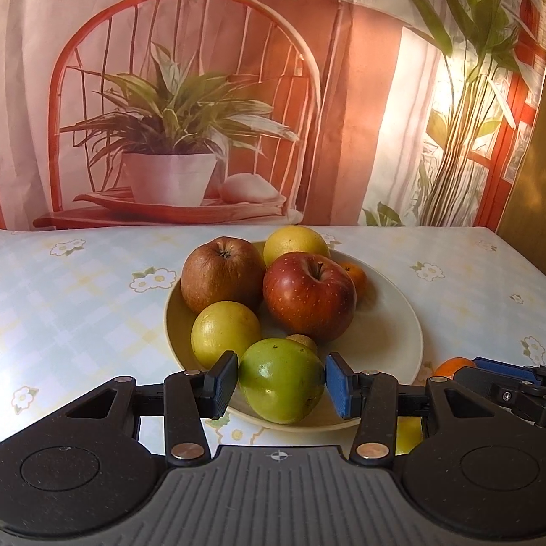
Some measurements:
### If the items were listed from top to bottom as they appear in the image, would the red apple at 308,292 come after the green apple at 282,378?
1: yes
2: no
2

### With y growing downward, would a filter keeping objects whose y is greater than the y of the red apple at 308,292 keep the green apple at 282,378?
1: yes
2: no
1

